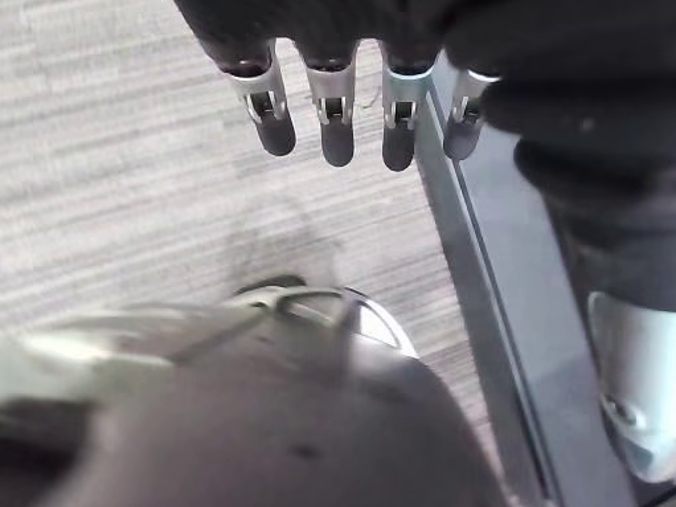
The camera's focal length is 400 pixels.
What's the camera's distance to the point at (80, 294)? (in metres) The point at (80, 294) sits about 0.600 m away.
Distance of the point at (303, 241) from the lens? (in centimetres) The camera is 62.6 cm from the point at (303, 241).
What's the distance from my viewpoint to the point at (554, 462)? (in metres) I'd say 0.495 m.
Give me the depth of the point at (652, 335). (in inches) That's 3.5 in.
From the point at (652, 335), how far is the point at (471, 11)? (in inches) About 3.3 in, straight-line.
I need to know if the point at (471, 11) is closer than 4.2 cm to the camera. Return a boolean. False
